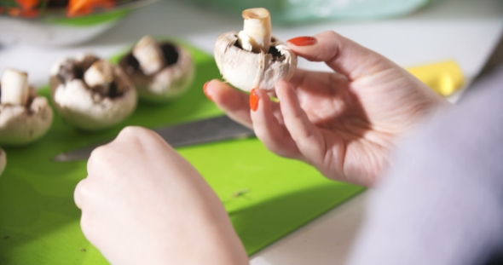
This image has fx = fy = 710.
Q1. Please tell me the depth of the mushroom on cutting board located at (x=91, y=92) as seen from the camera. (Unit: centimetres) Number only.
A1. 49.1

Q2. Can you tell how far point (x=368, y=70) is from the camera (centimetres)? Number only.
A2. 45.2

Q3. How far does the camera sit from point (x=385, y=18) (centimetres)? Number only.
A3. 71.8

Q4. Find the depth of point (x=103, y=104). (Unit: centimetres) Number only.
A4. 49.5

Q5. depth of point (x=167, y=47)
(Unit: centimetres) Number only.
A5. 55.6

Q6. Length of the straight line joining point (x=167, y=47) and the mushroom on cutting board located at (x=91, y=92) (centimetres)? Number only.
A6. 8.8

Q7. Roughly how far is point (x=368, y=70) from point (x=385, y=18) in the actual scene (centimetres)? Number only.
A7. 28.3

